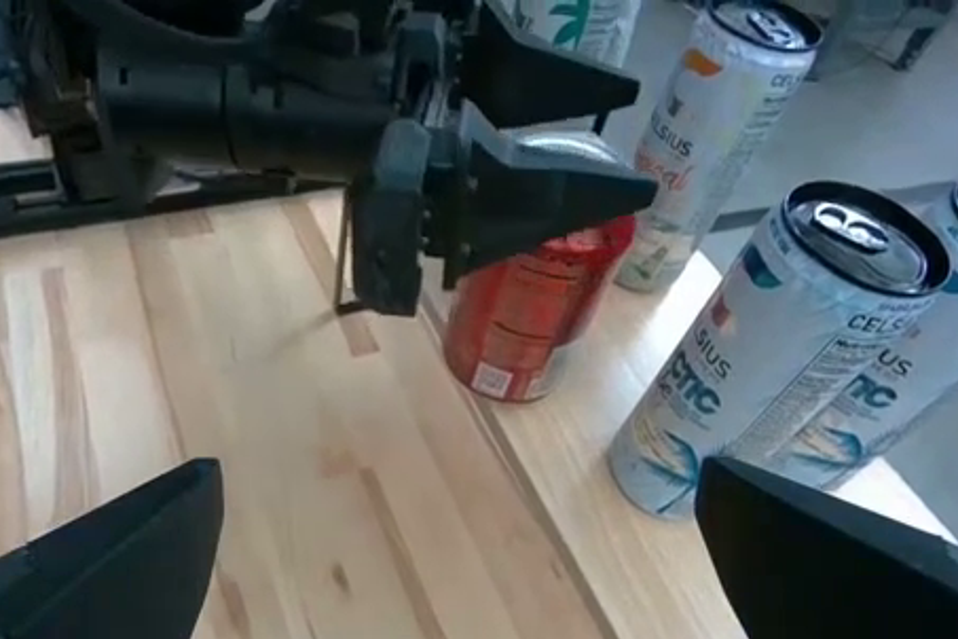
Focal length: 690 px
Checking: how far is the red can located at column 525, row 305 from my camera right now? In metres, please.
About 0.296 metres.
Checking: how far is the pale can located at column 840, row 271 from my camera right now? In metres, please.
About 0.207 metres.
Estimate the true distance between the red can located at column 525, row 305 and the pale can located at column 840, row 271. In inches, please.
~4.7 inches
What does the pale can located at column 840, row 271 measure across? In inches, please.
2.1 inches wide.
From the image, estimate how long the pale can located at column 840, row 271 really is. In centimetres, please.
Maybe 15.8 centimetres.
